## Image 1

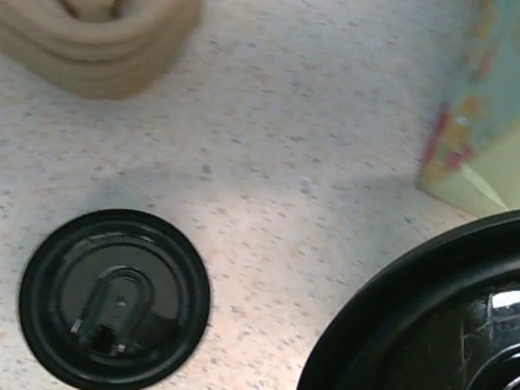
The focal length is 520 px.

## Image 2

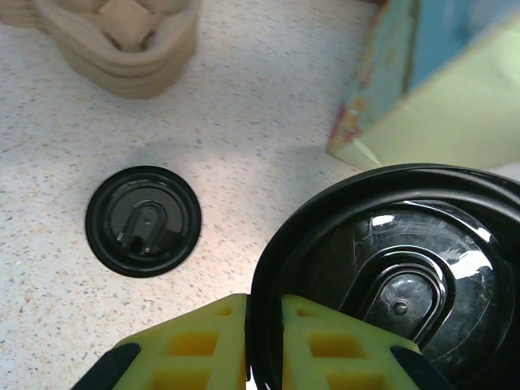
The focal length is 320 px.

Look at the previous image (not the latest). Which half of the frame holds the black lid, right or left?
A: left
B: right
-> A
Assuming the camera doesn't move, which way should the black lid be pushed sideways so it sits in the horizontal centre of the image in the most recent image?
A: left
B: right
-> B
